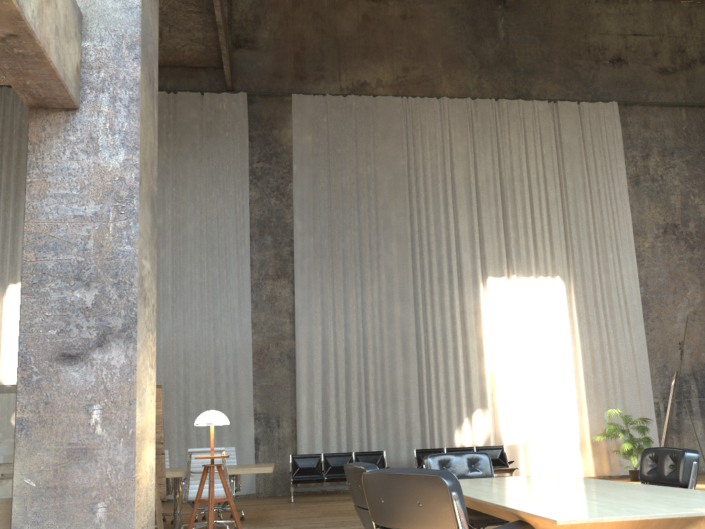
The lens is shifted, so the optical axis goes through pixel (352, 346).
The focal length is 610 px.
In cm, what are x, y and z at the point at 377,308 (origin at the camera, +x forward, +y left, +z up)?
(1285, -53, 79)

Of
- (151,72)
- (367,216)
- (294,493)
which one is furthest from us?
(367,216)

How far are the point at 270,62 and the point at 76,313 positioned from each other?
11558mm

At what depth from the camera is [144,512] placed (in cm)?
398

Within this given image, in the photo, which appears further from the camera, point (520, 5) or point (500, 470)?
point (520, 5)

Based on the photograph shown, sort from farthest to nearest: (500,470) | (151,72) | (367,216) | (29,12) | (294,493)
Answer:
1. (367,216)
2. (294,493)
3. (500,470)
4. (151,72)
5. (29,12)

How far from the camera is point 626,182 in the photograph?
14.0 metres

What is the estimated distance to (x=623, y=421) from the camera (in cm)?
1309

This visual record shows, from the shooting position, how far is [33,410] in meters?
3.75

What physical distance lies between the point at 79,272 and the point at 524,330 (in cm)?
1075

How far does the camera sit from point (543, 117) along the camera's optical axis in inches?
552

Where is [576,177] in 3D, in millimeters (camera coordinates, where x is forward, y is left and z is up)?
(13855, -5132, 3868)

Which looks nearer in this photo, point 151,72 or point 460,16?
point 151,72

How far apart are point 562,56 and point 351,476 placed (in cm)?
1418

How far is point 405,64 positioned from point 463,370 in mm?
7214

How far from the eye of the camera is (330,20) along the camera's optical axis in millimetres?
13984

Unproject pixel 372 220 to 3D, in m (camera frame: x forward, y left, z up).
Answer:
(13.14, -0.43, 2.73)

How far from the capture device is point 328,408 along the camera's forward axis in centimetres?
1232

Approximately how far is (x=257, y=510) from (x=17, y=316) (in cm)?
640

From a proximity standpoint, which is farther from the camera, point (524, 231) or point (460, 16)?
point (460, 16)

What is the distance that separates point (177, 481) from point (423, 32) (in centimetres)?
1182

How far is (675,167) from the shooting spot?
47.2 ft

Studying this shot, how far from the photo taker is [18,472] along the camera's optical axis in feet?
12.1
